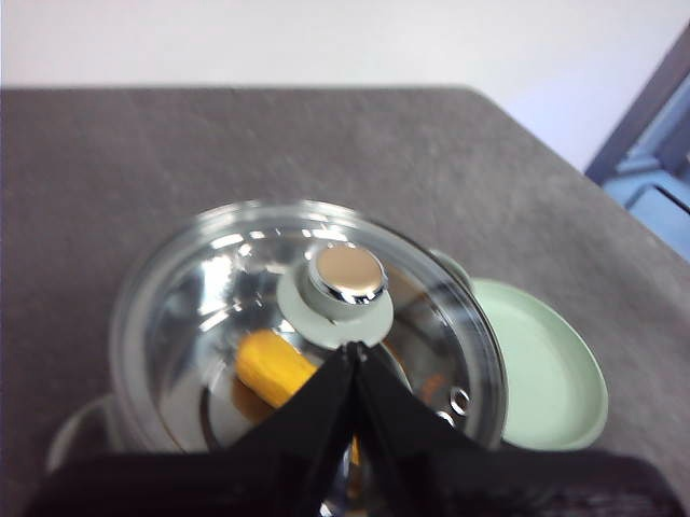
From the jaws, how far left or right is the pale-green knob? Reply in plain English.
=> It's 0.5 centimeters left.
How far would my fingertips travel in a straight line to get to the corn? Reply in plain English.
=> That's about 18.4 centimeters.
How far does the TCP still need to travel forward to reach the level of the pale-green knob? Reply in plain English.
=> Roughly 13.1 centimeters.
